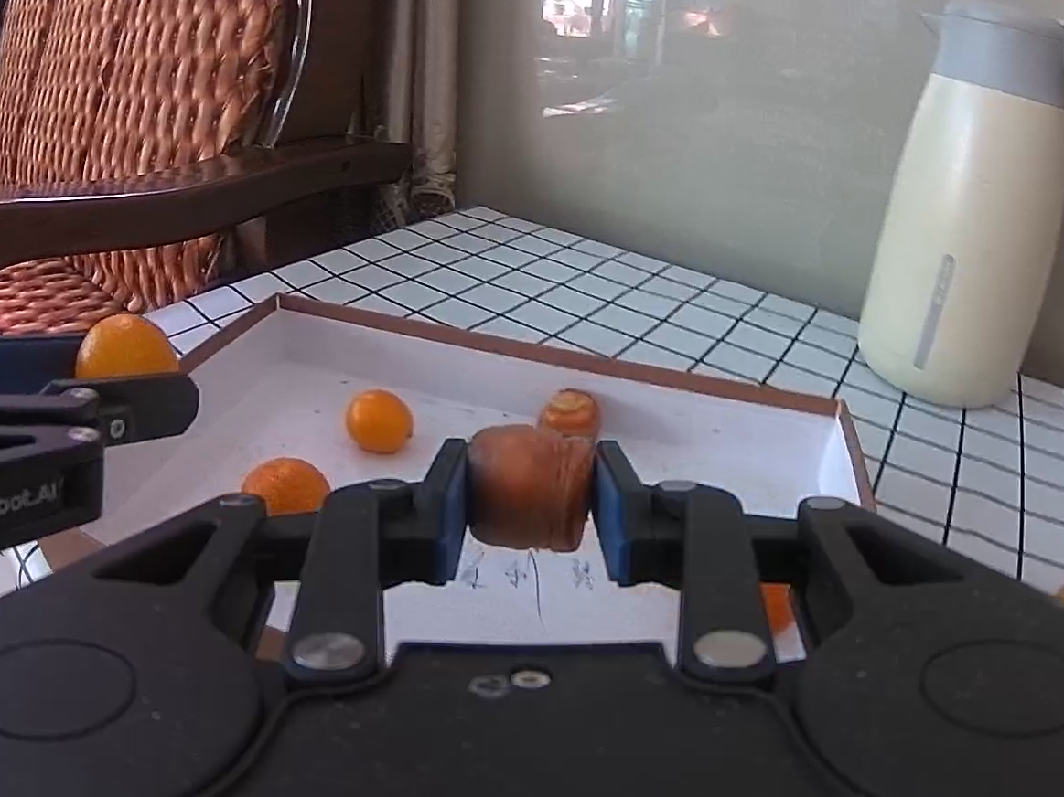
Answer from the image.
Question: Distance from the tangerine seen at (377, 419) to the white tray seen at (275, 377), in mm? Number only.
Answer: 101

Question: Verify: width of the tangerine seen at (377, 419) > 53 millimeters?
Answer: no

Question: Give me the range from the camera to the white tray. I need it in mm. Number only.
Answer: 396

